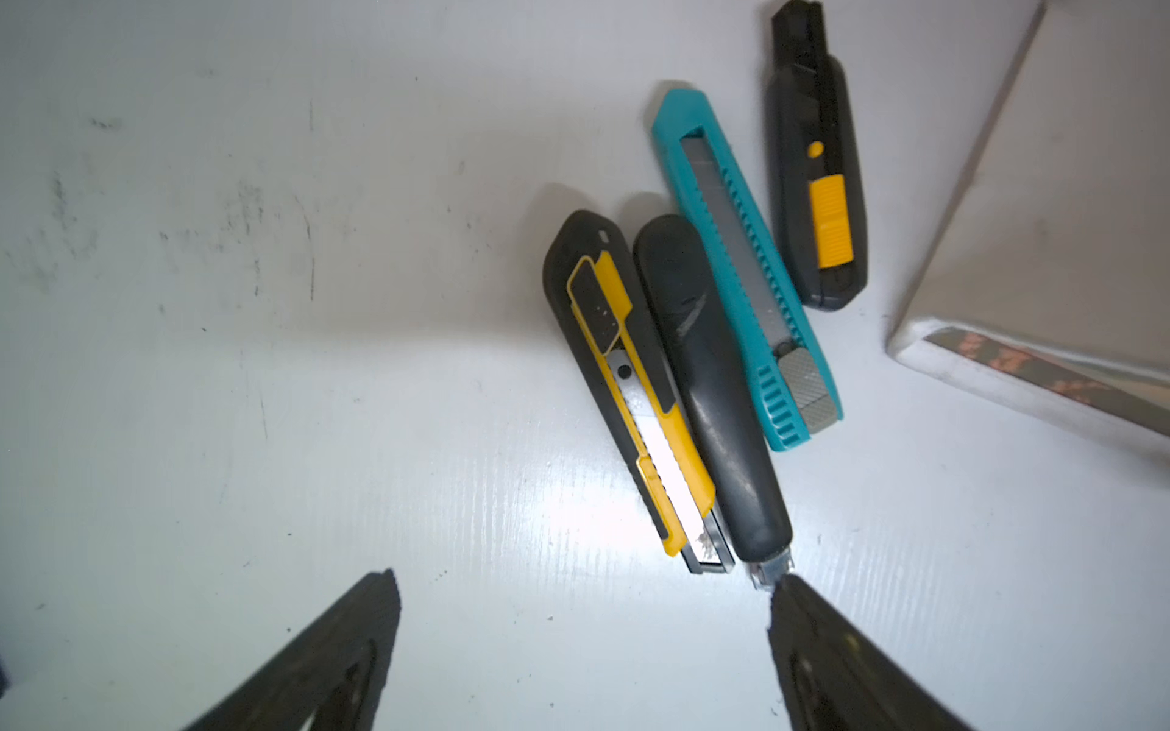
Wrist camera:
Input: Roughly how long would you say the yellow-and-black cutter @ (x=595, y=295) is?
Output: 5.9 inches
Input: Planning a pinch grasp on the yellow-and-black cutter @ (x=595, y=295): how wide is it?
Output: 1.2 inches
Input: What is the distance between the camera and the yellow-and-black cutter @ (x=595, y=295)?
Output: 6.0 inches
